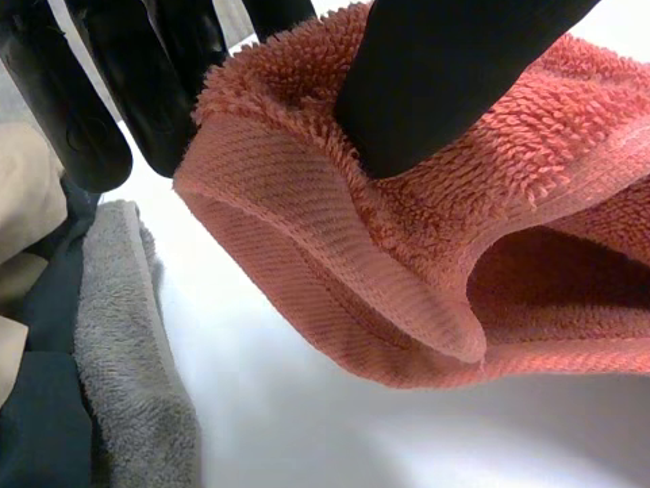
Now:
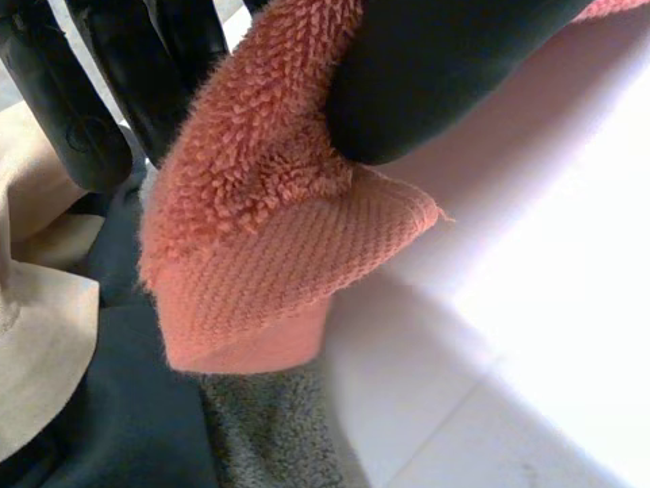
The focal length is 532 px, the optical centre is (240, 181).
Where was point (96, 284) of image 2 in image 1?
[26, 329]
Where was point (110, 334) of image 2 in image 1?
[28, 376]
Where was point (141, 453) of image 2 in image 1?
[33, 482]
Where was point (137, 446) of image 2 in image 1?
[31, 476]
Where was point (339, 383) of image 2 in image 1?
[210, 443]
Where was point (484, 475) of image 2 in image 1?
out of view
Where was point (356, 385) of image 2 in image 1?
[221, 448]
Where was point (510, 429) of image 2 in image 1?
out of view
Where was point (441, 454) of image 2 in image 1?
out of view
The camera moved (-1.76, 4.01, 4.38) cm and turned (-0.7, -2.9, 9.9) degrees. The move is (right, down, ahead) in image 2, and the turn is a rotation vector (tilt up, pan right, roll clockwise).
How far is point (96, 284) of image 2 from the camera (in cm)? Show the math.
In image 1: (26, 329)
Lens distortion: small
Corrected for the turn = (26, 329) rotated by (0.7, 2.9, -9.9) degrees = (85, 351)
Parallax in y = 351 - 284 = 67 px
Pixels from centre = 351 - 181 = 170 px
Depth = (focal length · move down - pixels from centre · move ahead) / parallax = (532 · 4.01 - 170 · 4.38) / 67 = (2133.32 - 744.6) / 67 = 1388.72 / 67 = 20.7 cm
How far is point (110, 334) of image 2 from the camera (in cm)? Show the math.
In image 1: (28, 376)
Lens distortion: small
Corrected for the turn = (28, 376) rotated by (0.7, 2.9, -9.9) degrees = (94, 396)
Parallax in y = 396 - 334 = 62 px
Pixels from centre = 396 - 181 = 215 px
Depth = (focal length · move down - pixels from centre · move ahead) / parallax = (532 · 4.01 - 215 · 4.38) / 62 = (2133.32 - 941.7) / 62 = 1191.62 / 62 = 19.2 cm
